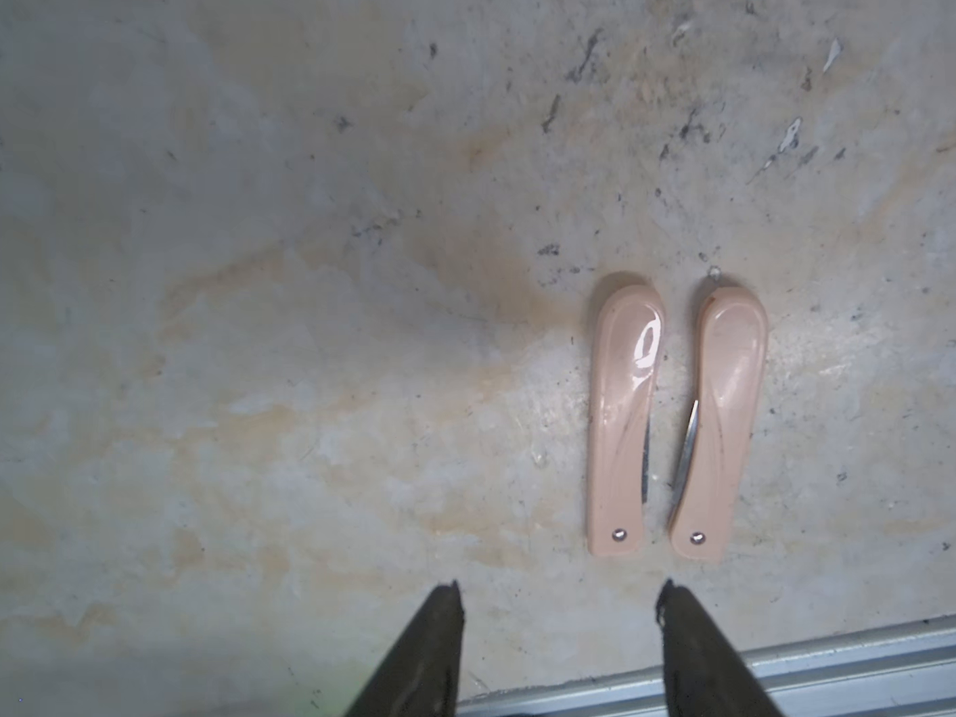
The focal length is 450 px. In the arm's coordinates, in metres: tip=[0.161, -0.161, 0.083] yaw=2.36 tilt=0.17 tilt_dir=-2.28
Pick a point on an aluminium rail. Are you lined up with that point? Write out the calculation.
Aluminium rail: pixel (937, 642)
Spot straight below the gripper: (548, 419)
Error right in the picture ≈ 0.166 m
Error up in the picture ≈ -0.098 m
Picture right, in the arm's axes = (cos(yaw), sin(yaw)) = (cos(2.36), sin(2.36)) = (-0.710, 0.704)
Picture up, in the arm's axes = (-sin(yaw), cos(yaw)) = (-0.704, -0.710)
Move = error right × picture right + error up × picture up = 0.166 × (-0.710, 0.704) + (-0.098) × (-0.704, -0.710) = (-0.049, 0.186) m
Target = tip + move = (0.161, -0.161) + (-0.049, 0.186) = (0.112, 0.025) m
Distance to move = √((-0.049)² + 0.186²) = 0.192 m
Lined up (within 0.02 m)? 0.192 ≥ 0.02, so no
